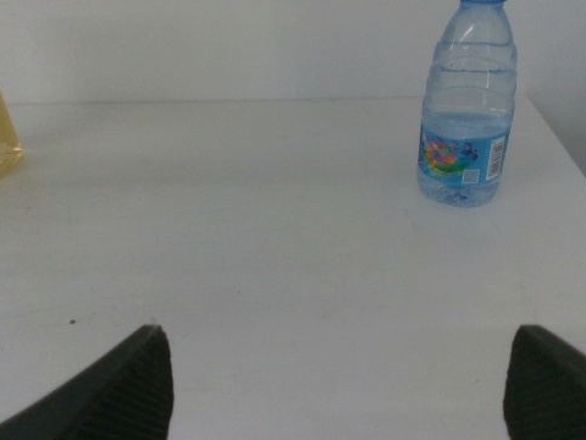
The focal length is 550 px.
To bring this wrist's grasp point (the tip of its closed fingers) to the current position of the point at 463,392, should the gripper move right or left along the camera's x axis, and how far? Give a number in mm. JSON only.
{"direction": "right", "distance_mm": 81}

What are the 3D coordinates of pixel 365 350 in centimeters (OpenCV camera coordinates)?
(4.2, 7.6, 32.1)

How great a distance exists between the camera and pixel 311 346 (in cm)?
32.5

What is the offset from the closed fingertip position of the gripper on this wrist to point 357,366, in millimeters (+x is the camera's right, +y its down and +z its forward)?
(26, 51, 194)

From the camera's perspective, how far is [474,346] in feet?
1.048

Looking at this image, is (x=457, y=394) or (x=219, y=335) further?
(x=219, y=335)

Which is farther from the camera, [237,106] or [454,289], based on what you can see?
[237,106]

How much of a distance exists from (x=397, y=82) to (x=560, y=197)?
0.765 feet

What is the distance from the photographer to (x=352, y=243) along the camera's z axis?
1.324 feet

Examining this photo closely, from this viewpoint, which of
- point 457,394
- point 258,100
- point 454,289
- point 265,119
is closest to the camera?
point 457,394

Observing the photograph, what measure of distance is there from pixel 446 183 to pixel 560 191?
10.5 centimetres

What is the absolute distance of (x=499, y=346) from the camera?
319 millimetres

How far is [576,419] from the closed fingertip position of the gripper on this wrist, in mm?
46

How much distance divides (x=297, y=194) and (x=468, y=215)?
0.452 ft

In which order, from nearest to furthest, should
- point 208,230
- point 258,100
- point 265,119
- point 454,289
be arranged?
point 454,289 < point 208,230 < point 265,119 < point 258,100

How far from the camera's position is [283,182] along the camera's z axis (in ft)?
1.564

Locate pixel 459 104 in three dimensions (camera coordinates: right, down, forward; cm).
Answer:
(11.8, -8.2, 39.0)

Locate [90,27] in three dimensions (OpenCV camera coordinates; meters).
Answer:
(-0.211, -0.202, 0.589)

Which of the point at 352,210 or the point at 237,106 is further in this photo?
the point at 237,106

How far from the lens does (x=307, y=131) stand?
556 mm

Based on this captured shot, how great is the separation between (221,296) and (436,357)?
0.141 metres

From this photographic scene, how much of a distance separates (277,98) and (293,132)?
0.086 metres

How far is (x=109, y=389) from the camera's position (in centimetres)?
8.9

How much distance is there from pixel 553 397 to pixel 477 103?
323 millimetres

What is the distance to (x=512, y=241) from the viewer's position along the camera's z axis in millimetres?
398

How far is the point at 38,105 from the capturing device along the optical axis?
619 millimetres

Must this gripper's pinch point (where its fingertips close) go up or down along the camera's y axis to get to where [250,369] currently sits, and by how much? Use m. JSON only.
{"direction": "down", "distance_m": 0.053}
